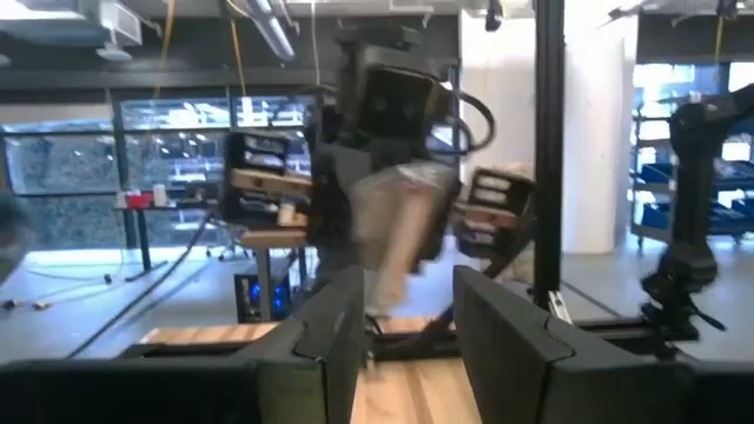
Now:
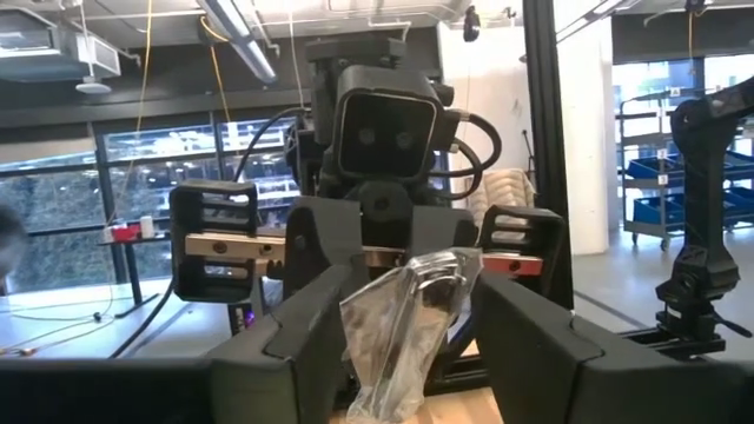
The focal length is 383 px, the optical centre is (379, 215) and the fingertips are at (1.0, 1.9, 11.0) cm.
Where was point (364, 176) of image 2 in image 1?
[375, 134]
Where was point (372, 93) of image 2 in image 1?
[386, 68]
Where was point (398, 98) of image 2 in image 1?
[407, 74]
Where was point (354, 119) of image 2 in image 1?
[371, 89]
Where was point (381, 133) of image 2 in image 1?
[391, 102]
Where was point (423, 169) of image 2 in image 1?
[422, 131]
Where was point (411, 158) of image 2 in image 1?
[414, 123]
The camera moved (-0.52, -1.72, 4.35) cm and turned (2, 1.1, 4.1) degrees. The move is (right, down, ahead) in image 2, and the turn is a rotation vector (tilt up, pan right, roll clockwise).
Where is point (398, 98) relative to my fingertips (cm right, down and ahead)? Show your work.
In image 1: (407, 74)
Lens distortion: small, but the parallax is too slight for a reliable depth
Estimated depth: about 17.5 cm
Right of the camera = (x - centre x) * depth / focal length = (398 - 379) * 17.5 / 383 = 0.9 cm
Down from the camera = (y - centre y) * depth / focal length = (98 - 215) * 17.5 / 383 = -5.3 cm
Offset = (right, down, depth) - fingertips = (0.9, -5.3, 17.5) - (1.0, 1.9, 11.0) = (-0.1, -7.2, 6.5) cm
If I closed now, would that point be between the fingertips? no
